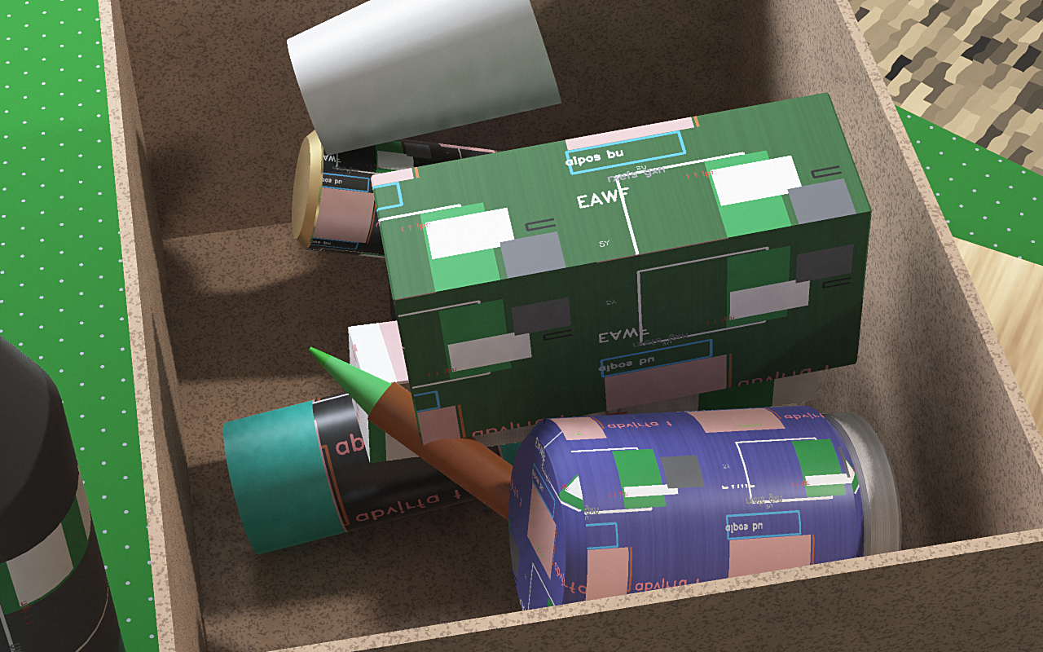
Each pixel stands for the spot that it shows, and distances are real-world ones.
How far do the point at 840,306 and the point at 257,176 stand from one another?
365mm

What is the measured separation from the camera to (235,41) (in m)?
0.986

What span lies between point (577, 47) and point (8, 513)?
40.1 cm

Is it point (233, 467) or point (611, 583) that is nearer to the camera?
point (611, 583)

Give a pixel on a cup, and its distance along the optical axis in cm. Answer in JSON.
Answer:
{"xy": [420, 68], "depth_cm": 86.8}

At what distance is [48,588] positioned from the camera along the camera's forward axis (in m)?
0.796

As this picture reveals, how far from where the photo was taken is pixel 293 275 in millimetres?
1059

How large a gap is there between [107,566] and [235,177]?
21.2 centimetres

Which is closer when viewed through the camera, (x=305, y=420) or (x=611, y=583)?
(x=611, y=583)

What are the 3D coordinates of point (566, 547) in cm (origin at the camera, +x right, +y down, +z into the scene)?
(1.5, 7.6, 72.8)

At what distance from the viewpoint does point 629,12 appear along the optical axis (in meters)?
1.019

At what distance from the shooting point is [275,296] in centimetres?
105.0

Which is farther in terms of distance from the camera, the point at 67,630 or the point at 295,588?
the point at 295,588

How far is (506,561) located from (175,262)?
24.5 centimetres

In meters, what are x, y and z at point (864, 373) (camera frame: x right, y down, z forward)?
(0.145, 0.020, 0.902)

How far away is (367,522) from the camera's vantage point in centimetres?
92.5

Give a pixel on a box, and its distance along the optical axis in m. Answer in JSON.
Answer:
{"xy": [626, 266], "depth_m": 0.754}

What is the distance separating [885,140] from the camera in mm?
828

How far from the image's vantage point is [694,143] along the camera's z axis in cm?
77.8
